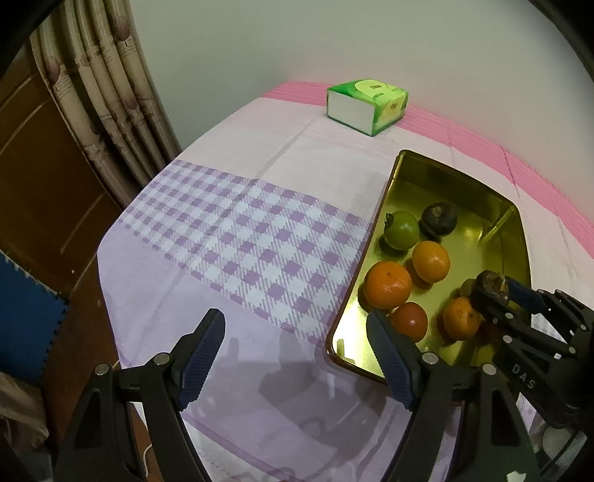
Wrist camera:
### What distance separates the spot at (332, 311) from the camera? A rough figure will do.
19 cm

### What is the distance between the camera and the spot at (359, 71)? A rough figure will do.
40 cm

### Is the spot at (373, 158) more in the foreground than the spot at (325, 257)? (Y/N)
N

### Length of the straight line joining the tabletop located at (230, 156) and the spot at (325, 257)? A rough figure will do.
21 cm

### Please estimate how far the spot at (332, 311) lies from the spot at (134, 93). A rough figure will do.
111 cm

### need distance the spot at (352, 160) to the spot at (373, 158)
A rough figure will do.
3 cm

